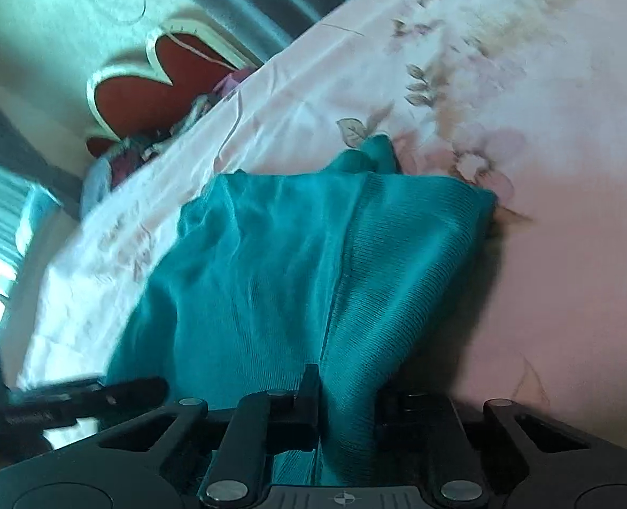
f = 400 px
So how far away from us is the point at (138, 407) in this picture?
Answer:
8.7 in
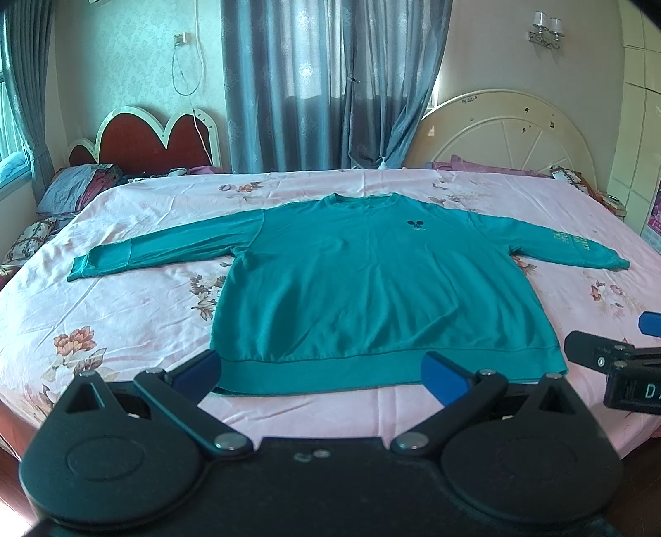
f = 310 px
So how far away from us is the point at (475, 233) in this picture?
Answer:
22.8 in
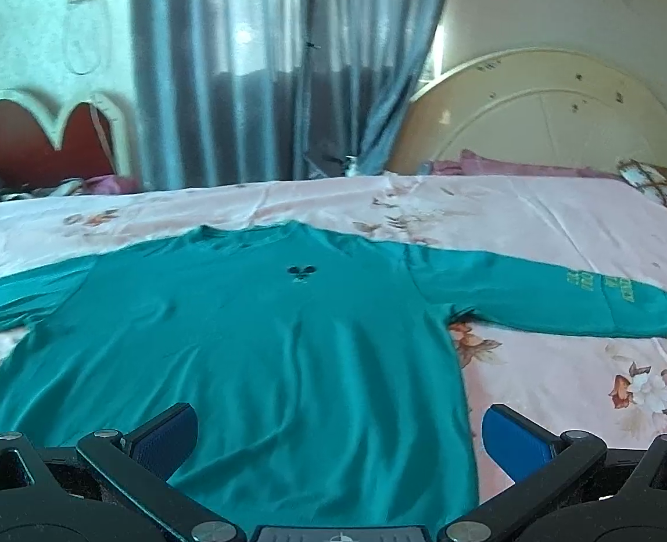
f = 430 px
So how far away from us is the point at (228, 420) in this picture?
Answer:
13.2 in
